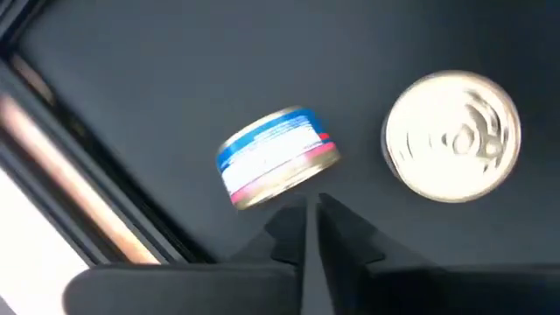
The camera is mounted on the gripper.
> Please tell me the depth of the blue-and-pink tin as seen from the camera.
0.172 metres
> For a two-finger grasp, how wide is the blue-and-pink tin?
0.047 metres
> length the blue-and-pink tin please
0.074 metres
